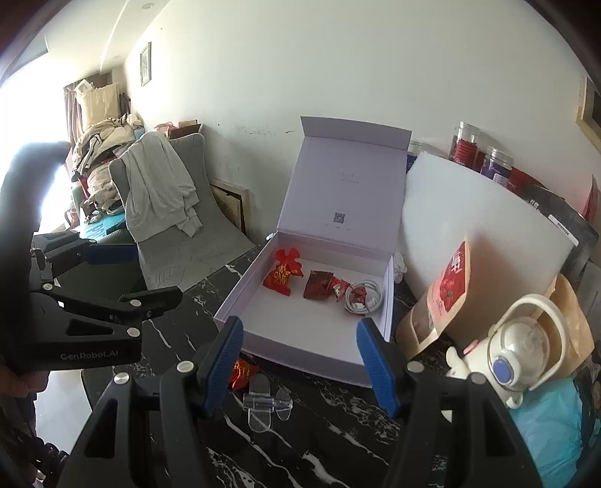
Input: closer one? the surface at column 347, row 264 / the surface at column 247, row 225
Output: Should be the surface at column 347, row 264.
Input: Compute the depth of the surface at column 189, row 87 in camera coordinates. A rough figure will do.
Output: It's roughly 34 in from the lens.
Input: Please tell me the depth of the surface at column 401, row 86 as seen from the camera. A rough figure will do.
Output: That's 15 in.
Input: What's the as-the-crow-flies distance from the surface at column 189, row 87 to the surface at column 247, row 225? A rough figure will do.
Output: It comes to 34 in.
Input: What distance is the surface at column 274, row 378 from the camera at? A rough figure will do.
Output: 11 in.
